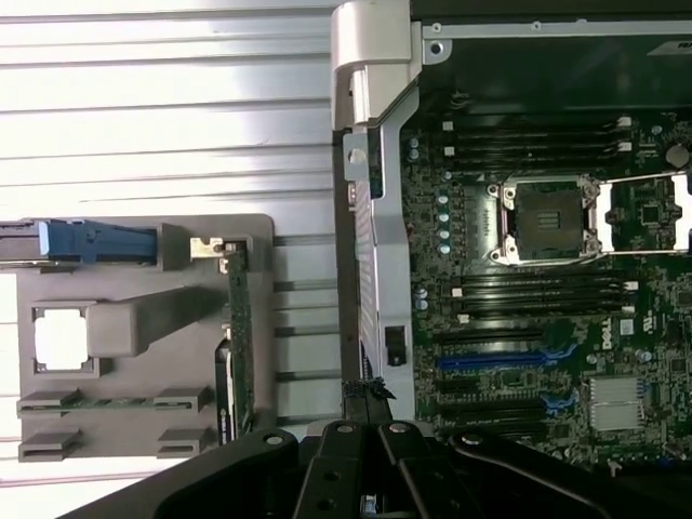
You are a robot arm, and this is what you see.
### What's the camera's distance to the spot at pixel [276, 263]? No need to be exact. Answer in a sentence.
That's 375 mm.

### depth from camera for the spot at pixel [588, 414]
No need to be exact. Tell me briefly.
Approximately 365 mm.

### So how far away from us is the spot at pixel [498, 411] in this picture? No need to be exact. Tell me briefly.
Estimated at 362 mm.

### how far between the spot at pixel [589, 60] and the spot at pixel [438, 331]
No need to be exact. Tell me briefly.
About 219 mm.

### Depth estimate for the spot at pixel [561, 482], please. No need to be exact. Tell me briefly.
Approximately 83 mm.

### Please tell me the depth of the spot at pixel [589, 60] as seen from the camera. No need to be exact. Tell me briefly.
Around 247 mm.

### Guess how far the spot at pixel [438, 331] is from the lens. No need to be exact. Tell me briefly.
360 mm from the camera.

